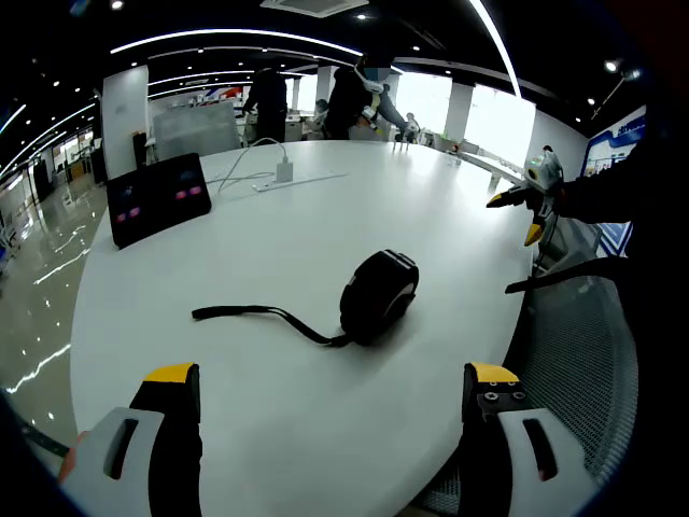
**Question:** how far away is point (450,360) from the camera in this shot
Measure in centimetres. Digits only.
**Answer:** 23

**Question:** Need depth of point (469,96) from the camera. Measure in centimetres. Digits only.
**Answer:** 363

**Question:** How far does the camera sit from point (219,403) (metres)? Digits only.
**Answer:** 0.16

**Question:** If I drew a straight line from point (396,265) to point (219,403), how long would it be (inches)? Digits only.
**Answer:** 8

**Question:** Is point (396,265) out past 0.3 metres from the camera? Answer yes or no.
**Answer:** no

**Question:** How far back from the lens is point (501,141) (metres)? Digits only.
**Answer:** 3.65

